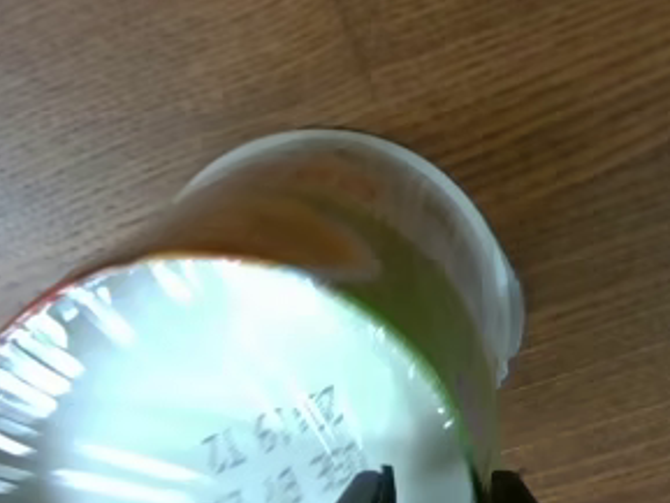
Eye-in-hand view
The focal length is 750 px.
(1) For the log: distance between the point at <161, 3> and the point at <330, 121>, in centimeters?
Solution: about 5.2 cm
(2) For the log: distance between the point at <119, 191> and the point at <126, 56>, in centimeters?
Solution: about 3.5 cm
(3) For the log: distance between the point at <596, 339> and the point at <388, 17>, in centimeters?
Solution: about 9.9 cm
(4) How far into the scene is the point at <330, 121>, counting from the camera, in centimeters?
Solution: about 19.4 cm
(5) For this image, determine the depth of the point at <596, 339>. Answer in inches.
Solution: about 7.5 in
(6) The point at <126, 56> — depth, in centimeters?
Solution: about 20.1 cm
